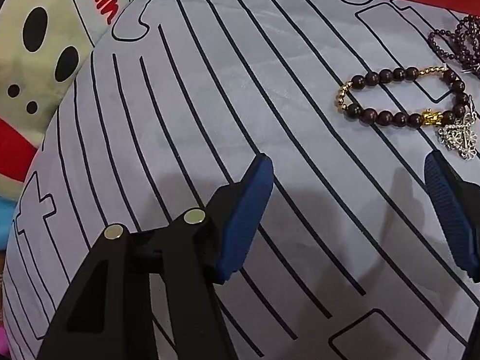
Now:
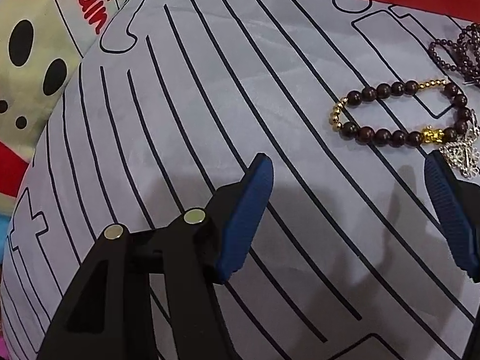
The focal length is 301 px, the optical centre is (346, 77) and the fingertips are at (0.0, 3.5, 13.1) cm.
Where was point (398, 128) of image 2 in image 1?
[399, 111]
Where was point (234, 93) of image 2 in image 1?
[244, 78]
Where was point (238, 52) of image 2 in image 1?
[248, 40]
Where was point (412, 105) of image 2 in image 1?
[413, 90]
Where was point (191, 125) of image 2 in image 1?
[203, 108]
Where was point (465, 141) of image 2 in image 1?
[463, 124]
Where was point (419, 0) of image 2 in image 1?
out of view
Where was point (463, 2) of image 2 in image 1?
out of view
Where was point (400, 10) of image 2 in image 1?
[402, 3]
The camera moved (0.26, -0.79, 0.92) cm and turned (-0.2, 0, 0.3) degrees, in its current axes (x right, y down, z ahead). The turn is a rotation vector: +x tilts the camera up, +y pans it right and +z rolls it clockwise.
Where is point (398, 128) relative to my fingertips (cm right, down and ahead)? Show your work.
Same point in image 1: (399, 111)
Lens distortion: small
With the camera's turn undone = (399, 111) rotated by (0.2, 0, -0.3) degrees = (399, 110)
Parallax in y = 110 - 128 = -18 px
Pixels from centre = 110 - 77 = 33 px
Depth = (focal length · move down - pixels from centre · move ahead) / parallax = (301 · (-0.79) - 33 · 0.92) / (-18) = (-237.79 - 30.36) / (-18) = -268.15 / (-18) = 14.9 cm
Right of the camera = (x - centre x) · depth / focal length = (398 - 346) · 14.9 / 301 = 2.6 cm
Down from the camera = (y - centre y) · depth / focal length = (128 - 77) · 14.9 / 301 = 2.5 cm
Offset = (right, down, depth) - fingertips = (2.6, 2.5, 14.9) - (0.0, 3.5, 13.1) = (2.6, -1.0, 1.8) cm
Between the fingers? no
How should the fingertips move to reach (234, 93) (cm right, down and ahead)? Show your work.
Same point in image 1: (244, 78)
Lens distortion: small
With the camera's turn undone = (244, 78) rotated by (0.2, 0, -0.3) degrees = (244, 77)
Parallax in y = 77 - 93 = -16 px
Pixels from centre = 77 - 77 = 0 px
Depth = (focal length · move down - pixels from centre · move ahead) / parallax = (301 · (-0.79) - 0 · 0.92) / (-16) = (-237.79 - 0) / (-16) = -237.79 / (-16) = 14.9 cm
Right of the camera ≈ -5.9 cm
Down from the camera ≈ 0.8 cm
Offset = (right, down, depth) - fingertips = (-5.9, 0.8, 14.9) - (0.0, 3.5, 13.1) = (-5.9, -2.7, 1.8) cm
Between the fingers? no
